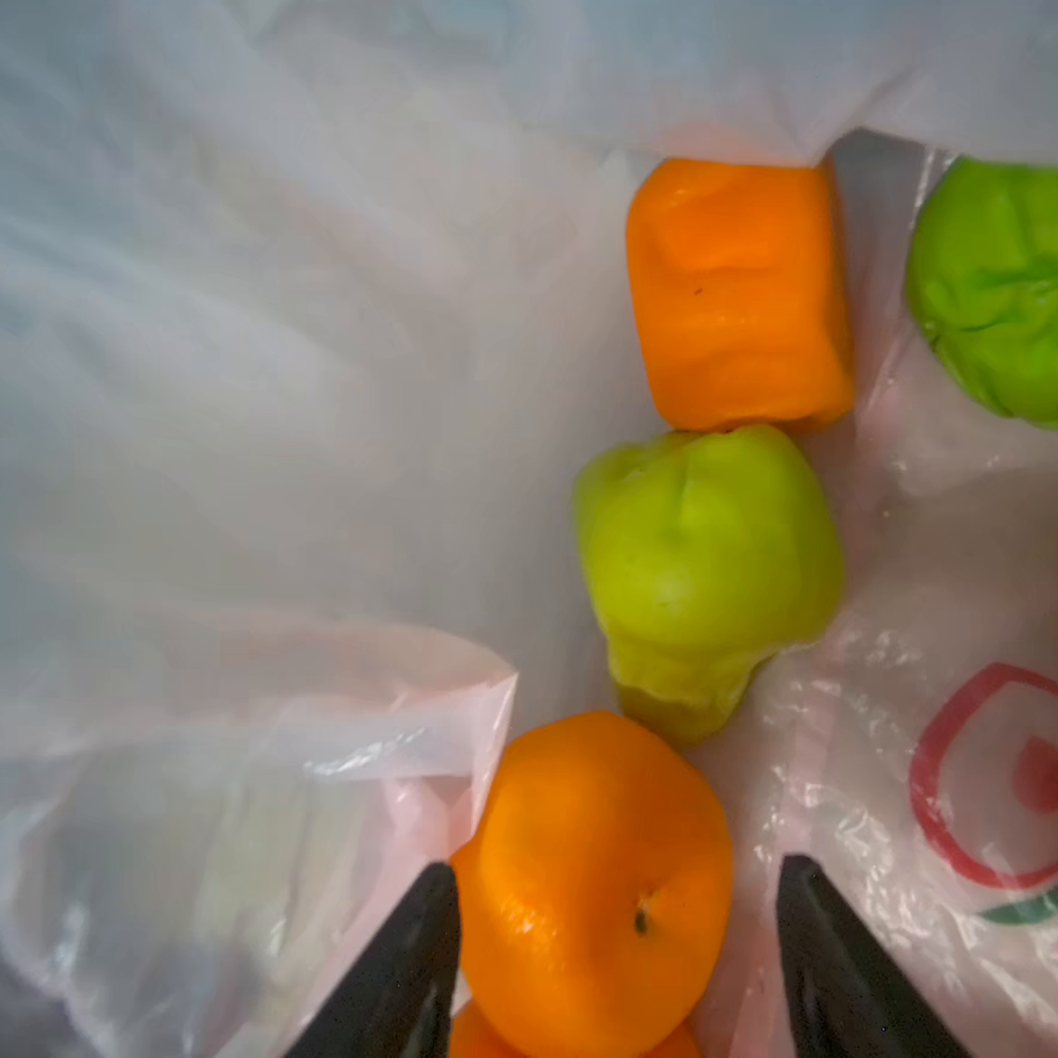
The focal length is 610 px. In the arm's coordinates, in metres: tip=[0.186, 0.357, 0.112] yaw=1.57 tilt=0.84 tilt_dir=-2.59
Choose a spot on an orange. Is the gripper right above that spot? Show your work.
Orange: pixel (596, 847)
Where the gripper would land: (727, 823)
Gap right in the image ≈ -0.018 m
Gap up in the image ≈ -0.001 m
Image right, in the arm's axes = (cos(yaw), sin(yaw)) = (cos(1.57), sin(1.57)) = (0.001, 1.000)
Image up, in the arm's axes = (-sin(yaw), cos(yaw)) = (-1.000, 0.001)
Move = gap right * image right + gap up * image up = -0.018 * (0.001, 1.000) + (-0.001) * (-1.000, 0.001) = (0.001, -0.018) m
New position = tip + move = (0.186, 0.357) + (0.001, -0.018) = (0.187, 0.339) m
Distance to move = sqrt(0.001^2 + (-0.018)^2) = 0.018 m
Lined up (within 0.02 m)? 0.018 < 0.02, so yes
